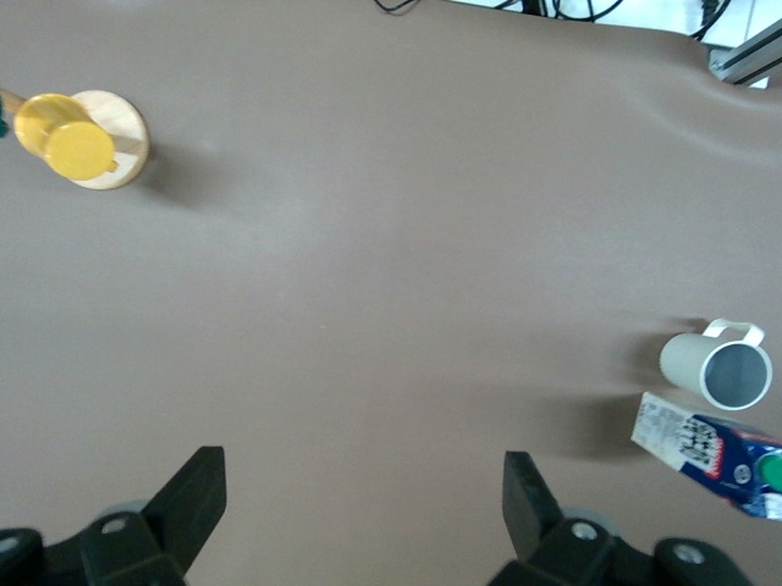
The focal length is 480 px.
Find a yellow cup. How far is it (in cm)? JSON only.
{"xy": [55, 128], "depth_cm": 48.7}
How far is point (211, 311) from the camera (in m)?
0.654
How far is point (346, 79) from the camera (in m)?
0.632
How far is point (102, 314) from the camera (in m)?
0.656
